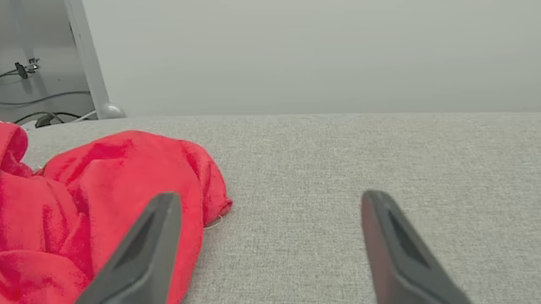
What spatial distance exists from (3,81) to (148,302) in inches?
66.46

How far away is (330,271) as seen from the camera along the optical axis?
28.3 cm

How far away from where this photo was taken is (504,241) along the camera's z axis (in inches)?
11.69

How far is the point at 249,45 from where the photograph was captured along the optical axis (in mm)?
673

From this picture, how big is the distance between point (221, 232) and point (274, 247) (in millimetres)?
40

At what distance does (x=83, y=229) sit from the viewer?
0.259 meters

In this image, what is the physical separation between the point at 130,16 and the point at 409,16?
1.286 ft

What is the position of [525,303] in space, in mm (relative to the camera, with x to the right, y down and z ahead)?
(144, 85, 257)

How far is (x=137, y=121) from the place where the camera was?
1.614 feet

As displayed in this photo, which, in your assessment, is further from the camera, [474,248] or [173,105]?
[173,105]

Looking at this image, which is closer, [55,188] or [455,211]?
[55,188]

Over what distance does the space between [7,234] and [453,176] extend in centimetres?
31.2

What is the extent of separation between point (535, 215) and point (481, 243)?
0.052m

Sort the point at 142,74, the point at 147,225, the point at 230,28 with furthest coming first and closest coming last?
the point at 142,74
the point at 230,28
the point at 147,225

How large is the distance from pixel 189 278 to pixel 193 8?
473mm

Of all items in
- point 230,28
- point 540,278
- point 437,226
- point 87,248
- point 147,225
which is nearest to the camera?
point 147,225

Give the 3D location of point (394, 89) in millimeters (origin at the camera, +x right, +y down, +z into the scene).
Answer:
(183, -91, 687)

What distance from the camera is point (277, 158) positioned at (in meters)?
0.392

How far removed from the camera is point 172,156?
0.333 m

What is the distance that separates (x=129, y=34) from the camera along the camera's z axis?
684 millimetres

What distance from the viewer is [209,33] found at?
2.198ft

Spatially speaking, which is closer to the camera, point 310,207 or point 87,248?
point 87,248

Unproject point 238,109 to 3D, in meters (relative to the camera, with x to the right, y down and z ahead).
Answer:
(-0.051, -0.067, 0.732)
